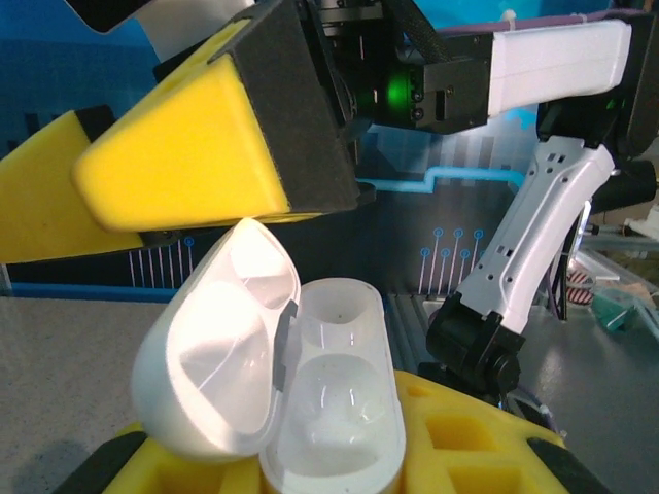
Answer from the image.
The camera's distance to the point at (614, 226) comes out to 1077 millimetres.
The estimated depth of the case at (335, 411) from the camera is 65 millimetres.
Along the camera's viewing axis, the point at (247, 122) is 79 millimetres out.
